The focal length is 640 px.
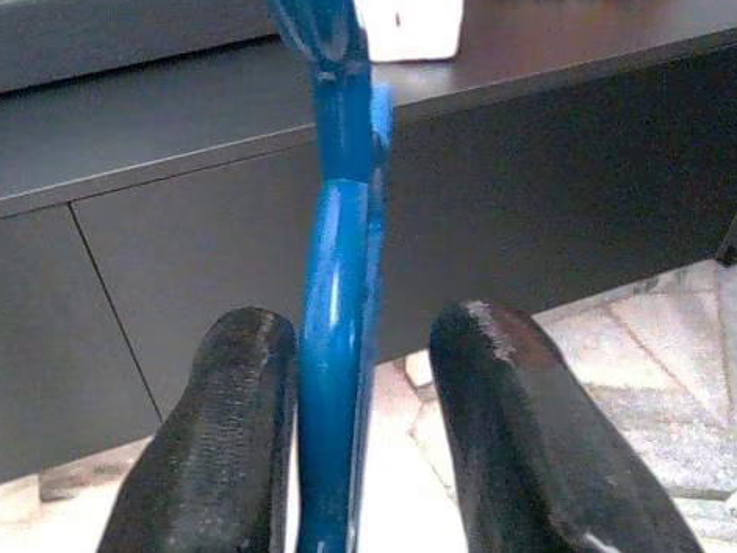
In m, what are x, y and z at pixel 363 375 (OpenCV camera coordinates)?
(-0.001, 0.016, 0.104)

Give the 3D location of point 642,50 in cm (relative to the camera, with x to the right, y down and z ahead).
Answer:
(23.7, -19.6, 57.3)

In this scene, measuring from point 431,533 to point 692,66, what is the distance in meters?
0.588

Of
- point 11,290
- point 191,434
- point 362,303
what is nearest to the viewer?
point 191,434

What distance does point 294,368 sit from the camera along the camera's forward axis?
3.62 inches

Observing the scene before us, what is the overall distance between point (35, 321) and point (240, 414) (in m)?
0.503

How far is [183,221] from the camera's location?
48.6 cm

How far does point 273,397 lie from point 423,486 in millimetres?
809

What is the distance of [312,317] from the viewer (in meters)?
0.091

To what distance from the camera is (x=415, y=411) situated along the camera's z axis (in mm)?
922

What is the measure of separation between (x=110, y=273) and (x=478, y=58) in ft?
1.150

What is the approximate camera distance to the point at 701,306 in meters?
1.076

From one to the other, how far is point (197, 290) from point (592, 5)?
0.469m

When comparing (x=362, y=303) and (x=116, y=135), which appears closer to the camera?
(x=362, y=303)

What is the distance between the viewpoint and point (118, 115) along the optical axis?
0.494m

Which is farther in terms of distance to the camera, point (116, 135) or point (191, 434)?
point (116, 135)

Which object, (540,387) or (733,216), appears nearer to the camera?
(540,387)

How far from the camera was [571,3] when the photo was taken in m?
0.642

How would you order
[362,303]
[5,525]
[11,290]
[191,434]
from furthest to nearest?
[5,525] > [11,290] > [362,303] > [191,434]

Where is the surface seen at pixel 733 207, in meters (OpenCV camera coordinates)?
(0.448, -0.084, 0.814)

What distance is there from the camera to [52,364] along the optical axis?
53.8 centimetres

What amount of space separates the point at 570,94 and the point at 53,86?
1.460 feet

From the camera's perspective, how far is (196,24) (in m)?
0.557
